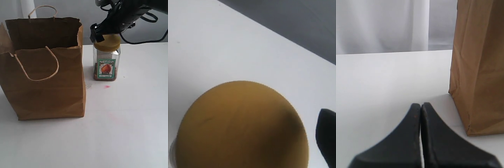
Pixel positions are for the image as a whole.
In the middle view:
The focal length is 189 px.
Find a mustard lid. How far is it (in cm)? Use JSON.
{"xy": [242, 132], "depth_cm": 13.3}
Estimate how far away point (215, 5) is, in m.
0.37
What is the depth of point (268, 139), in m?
0.13
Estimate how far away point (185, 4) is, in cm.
36.6
